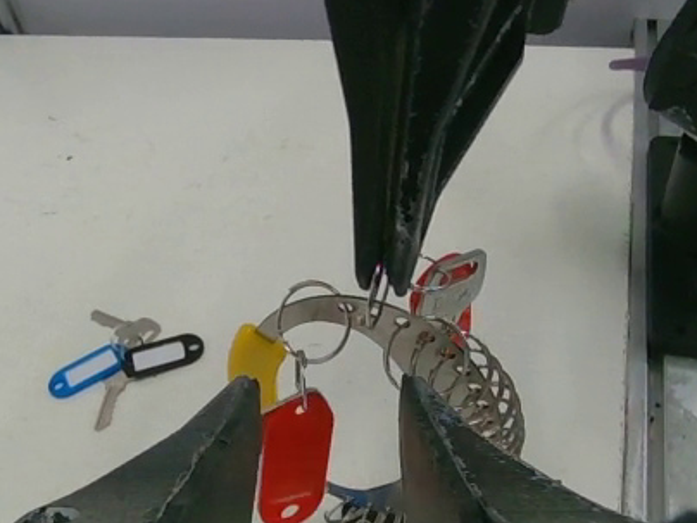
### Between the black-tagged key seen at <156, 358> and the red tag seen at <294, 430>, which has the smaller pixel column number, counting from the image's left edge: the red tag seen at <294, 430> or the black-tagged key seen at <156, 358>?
The black-tagged key.

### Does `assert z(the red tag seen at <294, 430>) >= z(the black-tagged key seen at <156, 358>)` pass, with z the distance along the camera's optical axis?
No.

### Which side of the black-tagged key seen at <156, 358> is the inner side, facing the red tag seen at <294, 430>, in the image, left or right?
Right.

